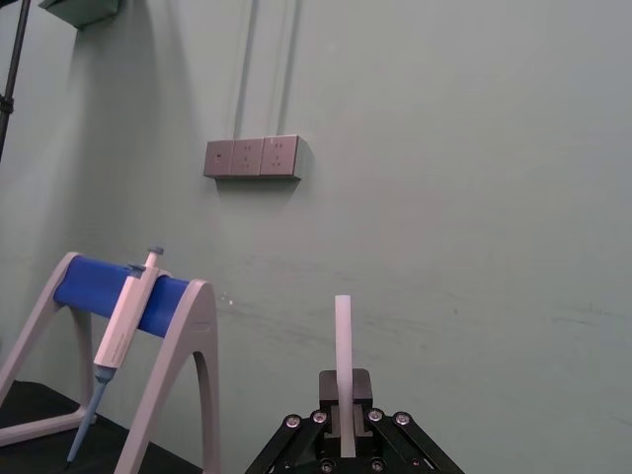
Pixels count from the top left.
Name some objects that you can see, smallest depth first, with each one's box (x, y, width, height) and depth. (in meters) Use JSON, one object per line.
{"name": "blue white pipette stand", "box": [0, 253, 219, 221], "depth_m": 0.429}
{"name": "white pipette", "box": [66, 248, 101, 222], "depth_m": 0.443}
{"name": "wall power socket", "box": [204, 135, 101, 45], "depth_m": 0.851}

